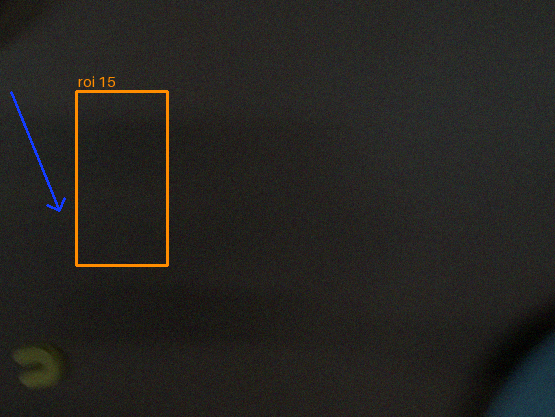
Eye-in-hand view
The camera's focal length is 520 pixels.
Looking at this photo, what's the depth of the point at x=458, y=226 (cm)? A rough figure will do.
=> About 26 centimetres
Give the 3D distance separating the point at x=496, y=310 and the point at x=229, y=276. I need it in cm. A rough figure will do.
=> About 14 centimetres
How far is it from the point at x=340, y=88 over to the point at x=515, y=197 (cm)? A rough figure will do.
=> About 10 centimetres
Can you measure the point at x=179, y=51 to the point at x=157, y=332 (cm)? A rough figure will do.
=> About 15 centimetres
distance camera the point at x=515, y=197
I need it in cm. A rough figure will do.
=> About 26 centimetres
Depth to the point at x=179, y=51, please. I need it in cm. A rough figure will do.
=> About 26 centimetres
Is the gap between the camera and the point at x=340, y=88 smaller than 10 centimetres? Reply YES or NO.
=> NO
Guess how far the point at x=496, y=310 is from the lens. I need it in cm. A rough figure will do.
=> About 27 centimetres
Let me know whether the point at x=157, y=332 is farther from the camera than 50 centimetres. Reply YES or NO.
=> NO
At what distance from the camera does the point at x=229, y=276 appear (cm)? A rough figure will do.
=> About 28 centimetres
